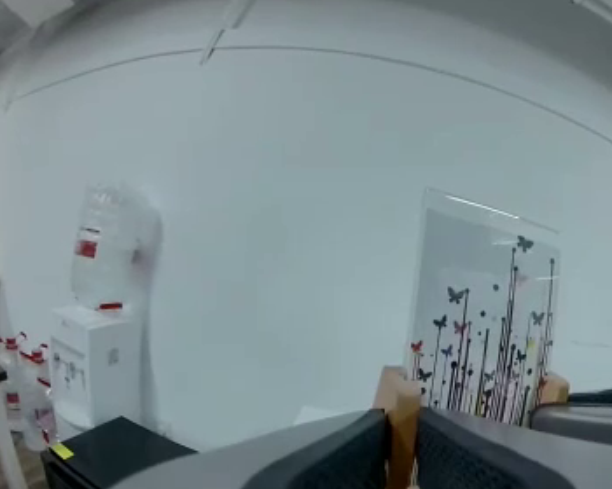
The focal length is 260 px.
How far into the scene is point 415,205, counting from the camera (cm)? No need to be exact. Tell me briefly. The depth of point 415,205 is 93cm.
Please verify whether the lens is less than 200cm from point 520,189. Yes.
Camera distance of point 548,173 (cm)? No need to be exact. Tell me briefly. Along the camera's viewing axis, point 548,173 is 82cm out.
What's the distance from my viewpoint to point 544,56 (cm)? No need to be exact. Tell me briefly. In this image, the depth of point 544,56 is roughly 89cm.
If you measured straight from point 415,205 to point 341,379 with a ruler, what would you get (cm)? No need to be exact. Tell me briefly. The distance separating point 415,205 and point 341,379 is roughly 72cm.
